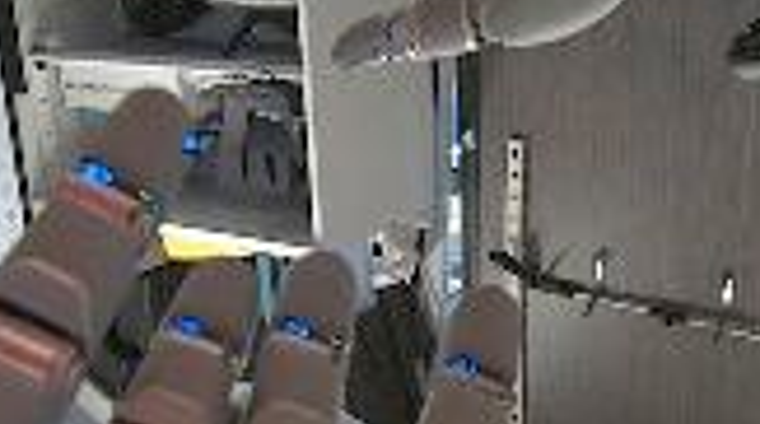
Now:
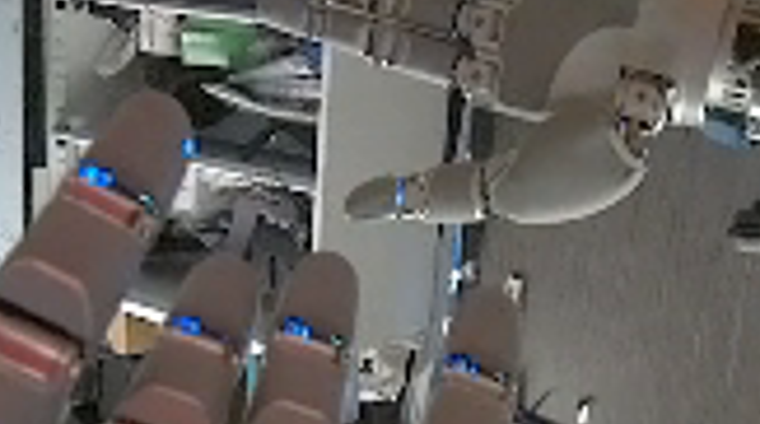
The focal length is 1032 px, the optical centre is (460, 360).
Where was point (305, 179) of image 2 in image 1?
[290, 62]
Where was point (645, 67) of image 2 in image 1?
out of view
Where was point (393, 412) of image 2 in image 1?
[410, 294]
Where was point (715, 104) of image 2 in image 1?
out of view
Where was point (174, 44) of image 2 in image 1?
out of view
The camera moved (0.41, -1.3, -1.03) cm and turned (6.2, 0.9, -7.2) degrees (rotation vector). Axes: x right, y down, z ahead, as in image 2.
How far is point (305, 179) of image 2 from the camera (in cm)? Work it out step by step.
Same point in image 1: (290, 62)
Lens distortion: small, but non-square pixels can throw off triangulation
Depth ≈ 208.1 cm
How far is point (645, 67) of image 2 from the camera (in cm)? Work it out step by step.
Same point in image 1: out of view, so can't triangulate
Depth ≈ 43.0 cm
